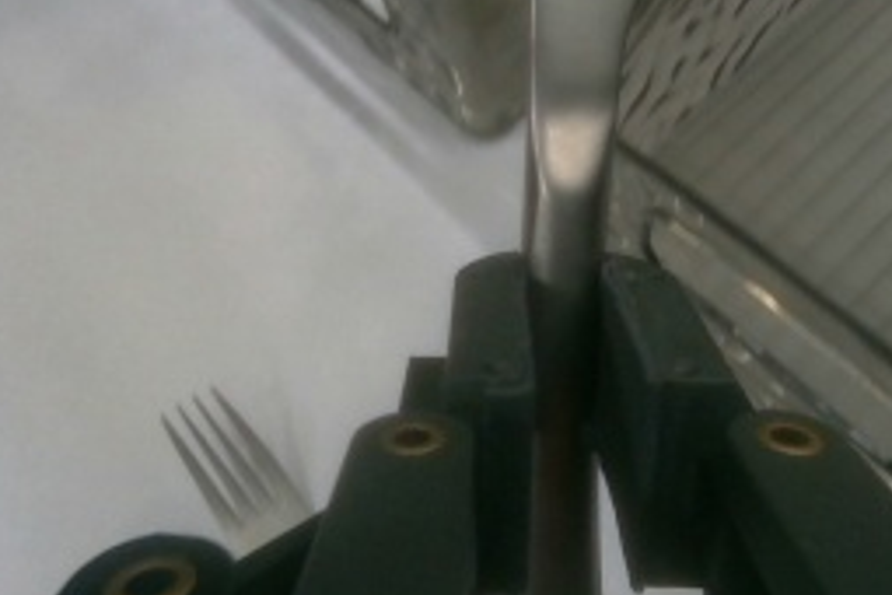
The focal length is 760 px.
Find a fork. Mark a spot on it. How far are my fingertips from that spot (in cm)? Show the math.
Where the fingertips would meet: pixel (552, 307), depth: about 11.2 cm
Fork: pixel (260, 505), depth: about 22.5 cm
Ahead = object depth - fingertip depth = 22.5 - 11.2 = 11.3 cm
Right of the fingertips: about -7.8 cm
Down from the fingertips: about 6.6 cm
Total distance = sqrt(ahead^2 + right^2 + down^2) = sqrt(11.3^2 + (-7.8)^2 + 6.6^2) = 15.2 cm
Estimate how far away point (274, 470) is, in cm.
22.9
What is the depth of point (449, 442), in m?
0.066
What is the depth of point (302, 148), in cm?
27.6
